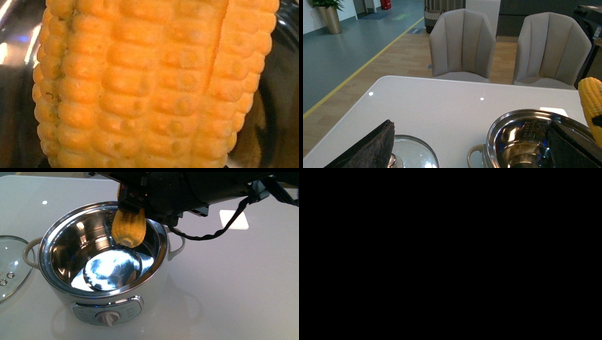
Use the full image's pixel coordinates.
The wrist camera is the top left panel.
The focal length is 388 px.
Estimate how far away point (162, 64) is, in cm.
6.7
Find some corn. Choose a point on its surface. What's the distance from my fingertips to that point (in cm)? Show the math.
Where the fingertips would meet: pixel (123, 136), depth ≈ 10.0 cm
Corn: pixel (171, 35), depth ≈ 6.7 cm
Forward = object depth − fingertip depth = 6.7 − 10.0 = -3.3 cm
Right of the fingertips ≈ 0.6 cm
Down from the fingertips ≈ -2.5 cm
Straight-line distance = √(forward² + right² + down²) = √((-3.3)² + 0.6² + (-2.5)²) = 4.2 cm
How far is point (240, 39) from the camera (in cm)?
7.0
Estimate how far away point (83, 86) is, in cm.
6.9
